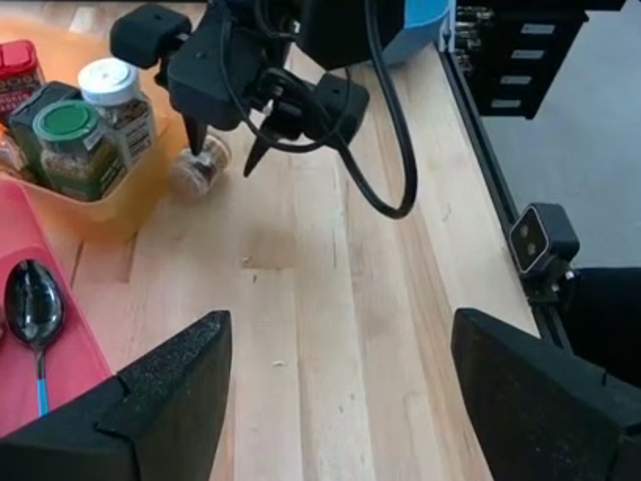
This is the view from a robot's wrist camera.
**Question:** After a horizontal flip of this frame, like a selfie preview, where would the orange bin at 104,220 appear: left or right?
**Answer:** right

**Question:** For the longest reach from an image edge to the spice jar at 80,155, should the arm enter from the left or right edge?
**Answer:** right

